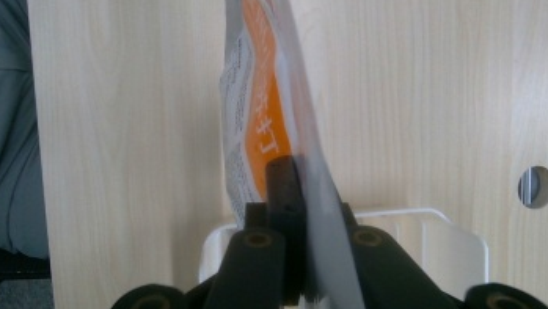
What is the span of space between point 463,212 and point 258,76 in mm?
351

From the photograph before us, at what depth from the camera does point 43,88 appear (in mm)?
294

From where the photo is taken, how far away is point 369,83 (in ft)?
1.165

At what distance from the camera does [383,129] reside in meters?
0.361

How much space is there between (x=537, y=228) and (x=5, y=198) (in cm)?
59.9

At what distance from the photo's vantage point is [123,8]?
0.996ft

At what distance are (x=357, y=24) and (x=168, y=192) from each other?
0.821ft

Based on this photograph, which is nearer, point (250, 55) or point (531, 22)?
point (250, 55)

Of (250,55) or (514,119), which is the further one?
(514,119)

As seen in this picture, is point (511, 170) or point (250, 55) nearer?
point (250, 55)

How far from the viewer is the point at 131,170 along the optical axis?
31.2 cm

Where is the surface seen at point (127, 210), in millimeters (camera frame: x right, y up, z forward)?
(-137, -53, 314)

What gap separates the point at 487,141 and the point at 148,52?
1.216ft

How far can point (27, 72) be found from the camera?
0.328m

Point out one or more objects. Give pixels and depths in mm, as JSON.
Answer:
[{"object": "pouch", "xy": [259, 105], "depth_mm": 131}]

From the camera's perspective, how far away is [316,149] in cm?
8.3

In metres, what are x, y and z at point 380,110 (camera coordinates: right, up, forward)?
(0.110, 0.046, 0.359)

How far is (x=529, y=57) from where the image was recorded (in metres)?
0.392
